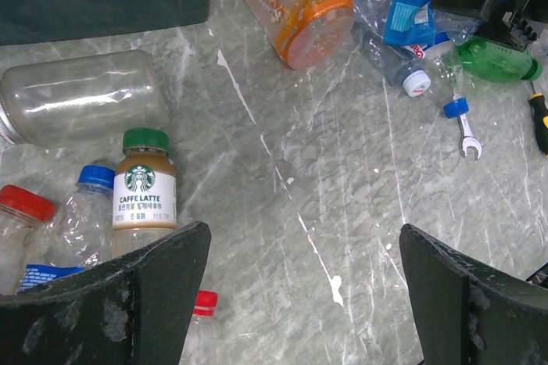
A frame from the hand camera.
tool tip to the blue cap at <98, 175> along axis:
12cm
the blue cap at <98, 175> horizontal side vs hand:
left
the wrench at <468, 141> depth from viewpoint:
47cm
